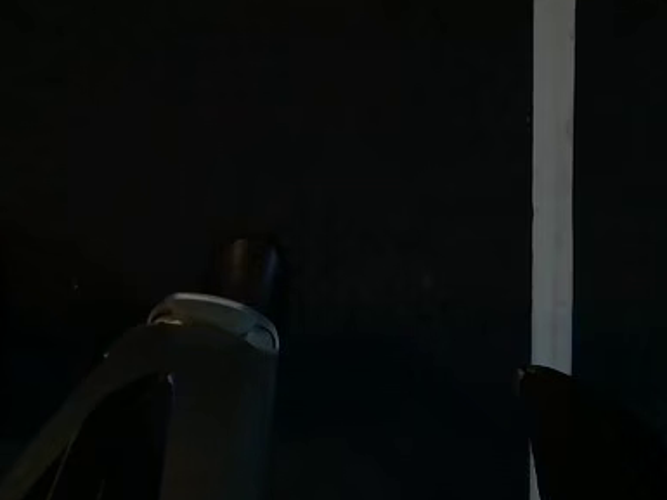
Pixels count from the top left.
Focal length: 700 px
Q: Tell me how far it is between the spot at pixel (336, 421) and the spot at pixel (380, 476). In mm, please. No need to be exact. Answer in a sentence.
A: From the spot at pixel (336, 421) to the spot at pixel (380, 476) it is 69 mm.
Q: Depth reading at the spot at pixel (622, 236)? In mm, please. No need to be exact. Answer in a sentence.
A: The depth of the spot at pixel (622, 236) is 608 mm.
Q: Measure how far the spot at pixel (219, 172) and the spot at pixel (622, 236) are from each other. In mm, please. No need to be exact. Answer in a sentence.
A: The estimated distance from the spot at pixel (622, 236) to the spot at pixel (219, 172) is 352 mm.
